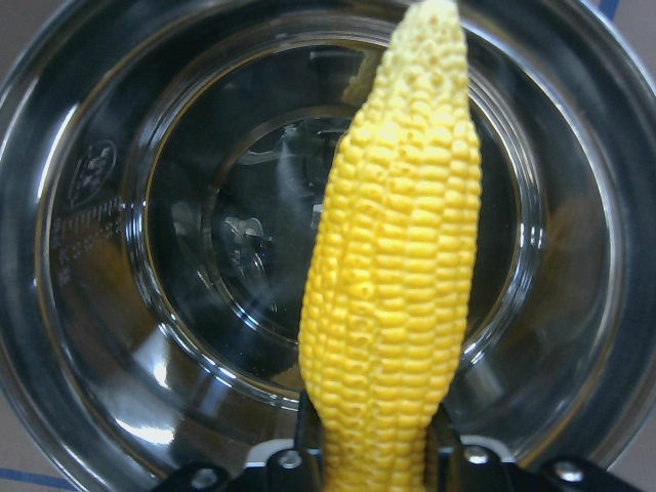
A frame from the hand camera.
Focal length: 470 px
camera to the point at (366, 332) distance pls
It's roughly 11.8cm from the lens.

Distance from camera to the point at (480, 88): does it exceed 10cm?
Yes

Please determine whether the point at (89, 253) is closer to the camera than the point at (603, 72).
No

Depth comparison between the point at (12, 210) and the point at (386, 423): which is farther?
I think the point at (12, 210).

